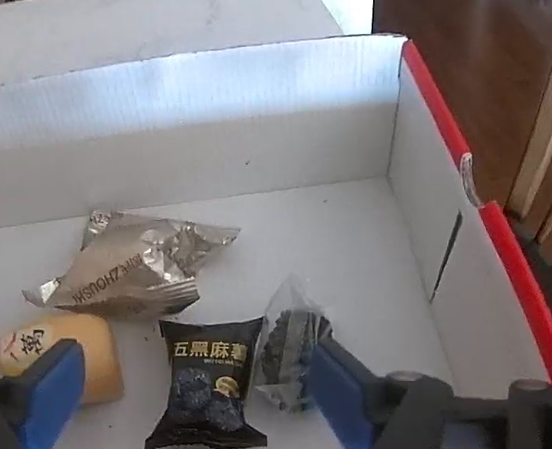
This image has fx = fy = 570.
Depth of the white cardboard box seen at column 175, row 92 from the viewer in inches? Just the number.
12.1
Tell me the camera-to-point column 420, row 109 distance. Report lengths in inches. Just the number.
11.4
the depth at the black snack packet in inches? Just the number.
10.1
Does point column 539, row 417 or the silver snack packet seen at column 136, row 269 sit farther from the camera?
silver snack packet seen at column 136, row 269
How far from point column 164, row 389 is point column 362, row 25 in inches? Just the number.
51.4
